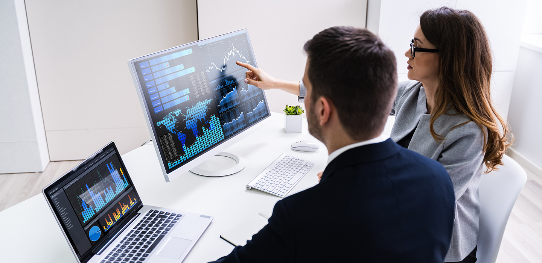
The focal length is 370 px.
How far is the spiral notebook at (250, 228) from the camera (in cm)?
103.5
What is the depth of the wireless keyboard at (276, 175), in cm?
133.1
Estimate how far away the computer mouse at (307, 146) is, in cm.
155.7
